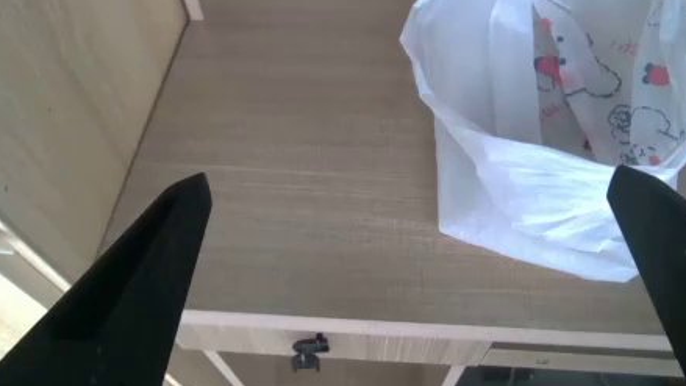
Q1. Estimate how far from the lens the bag seen at column 563, row 91 is. Measure in m. No need to be exact.
A1. About 0.47 m from the camera.

Q2. How much distance separates the camera from the point at column 510, row 107? Measure in m. No need to be exact.
A2. It's roughly 0.44 m from the lens.

Q3. Is it the point at column 568, row 314 or the point at column 352, row 371 that's closer to the camera?
A3. The point at column 568, row 314 sits closer.

Q4. Depth ordering question: the point at column 578, row 142 in front of the point at column 191, row 74 relative to the camera? (Y/N)
A4. Y

Q5. What's the camera depth reading for the point at column 486, row 253? Measure in m. No need to be exact.
A5. Its depth is about 0.38 m.

Q6. the depth at the point at column 685, row 185? Measure in m. No need to be exact.
A6. Approximately 0.42 m.

